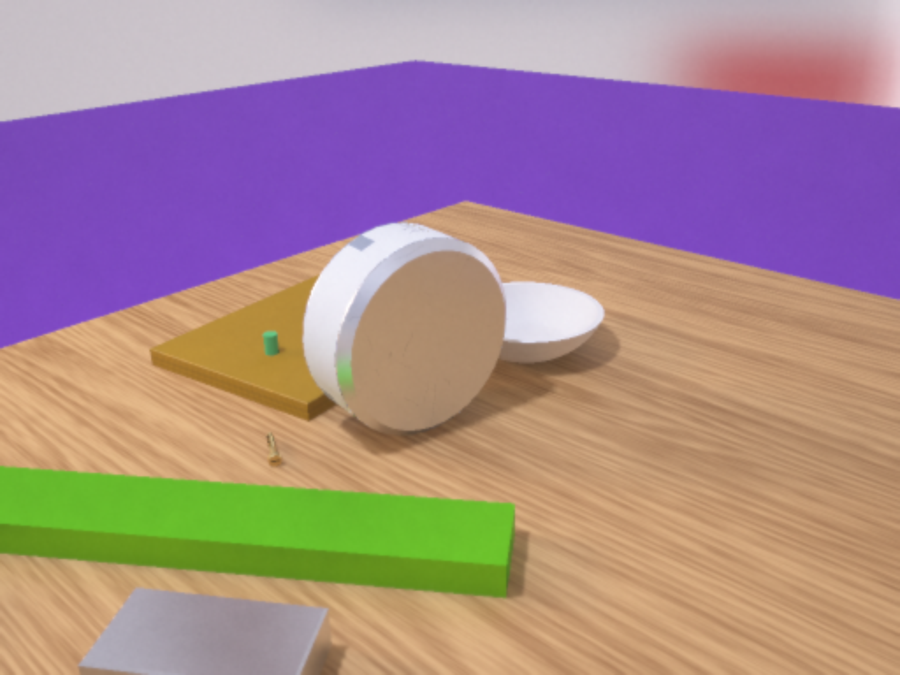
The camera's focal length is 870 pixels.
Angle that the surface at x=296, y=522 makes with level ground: 0 degrees
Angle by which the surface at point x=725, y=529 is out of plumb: 90 degrees
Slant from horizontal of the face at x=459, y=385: 90 degrees
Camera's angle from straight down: 66 degrees
